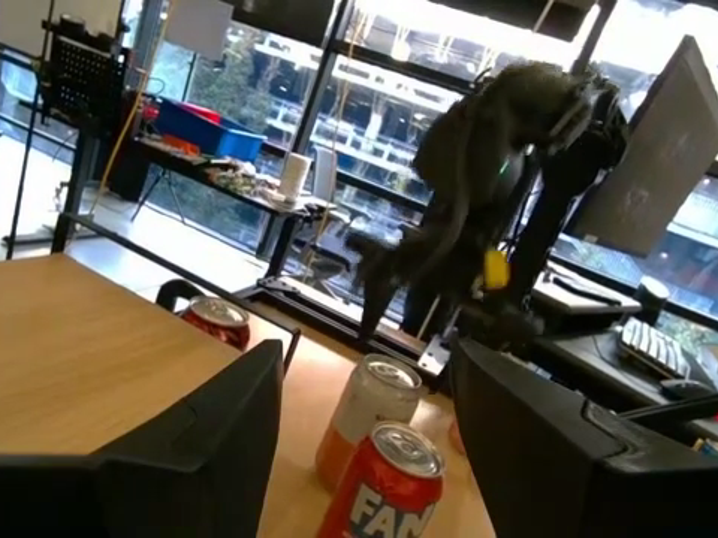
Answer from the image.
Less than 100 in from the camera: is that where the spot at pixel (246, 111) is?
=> No.
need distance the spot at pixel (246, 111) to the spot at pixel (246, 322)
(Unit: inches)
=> Close to 132.9 in.
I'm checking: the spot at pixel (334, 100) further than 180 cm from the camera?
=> Yes.
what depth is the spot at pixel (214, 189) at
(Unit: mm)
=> Approximately 2119 mm.
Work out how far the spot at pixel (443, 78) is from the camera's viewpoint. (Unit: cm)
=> Around 326.9 cm.
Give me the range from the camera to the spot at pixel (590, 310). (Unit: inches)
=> Roughly 42.8 in.
